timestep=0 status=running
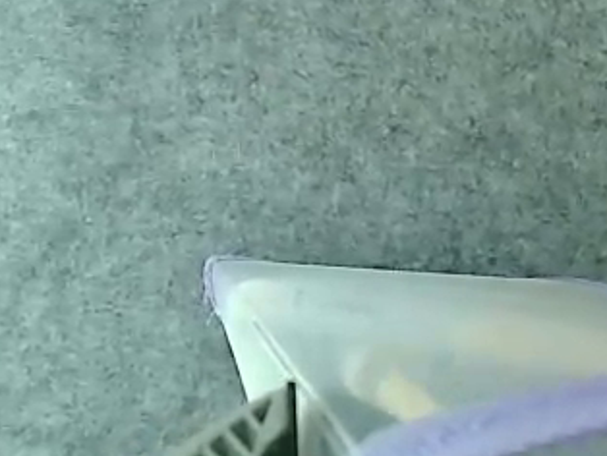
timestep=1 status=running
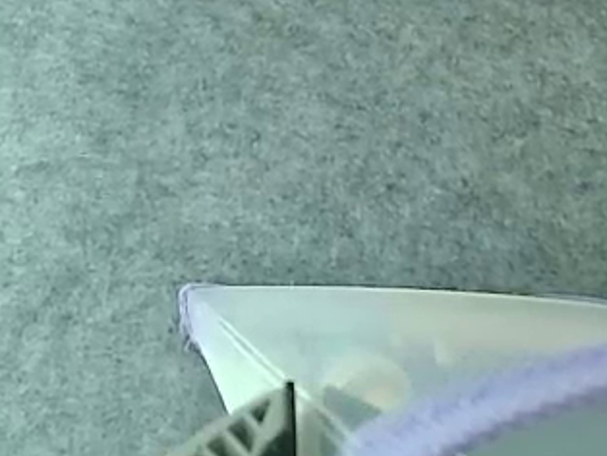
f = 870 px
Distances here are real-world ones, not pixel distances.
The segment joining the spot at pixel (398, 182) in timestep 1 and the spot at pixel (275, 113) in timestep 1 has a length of 2.1 in.
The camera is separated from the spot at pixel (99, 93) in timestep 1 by 12.6 in.
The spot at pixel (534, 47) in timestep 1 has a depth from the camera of 14.2 in.
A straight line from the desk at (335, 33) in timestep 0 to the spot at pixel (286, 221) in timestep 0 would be 2.9 in long.
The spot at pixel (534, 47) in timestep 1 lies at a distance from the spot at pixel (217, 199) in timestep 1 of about 5.9 in.
